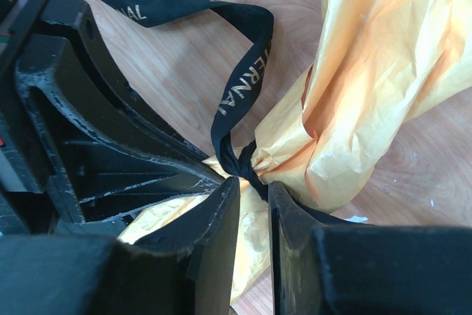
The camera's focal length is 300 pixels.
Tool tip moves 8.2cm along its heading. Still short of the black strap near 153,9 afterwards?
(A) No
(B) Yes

B

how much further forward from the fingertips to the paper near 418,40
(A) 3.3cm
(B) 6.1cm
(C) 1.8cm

C

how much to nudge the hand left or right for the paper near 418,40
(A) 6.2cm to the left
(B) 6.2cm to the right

B

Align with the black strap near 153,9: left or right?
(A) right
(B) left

B

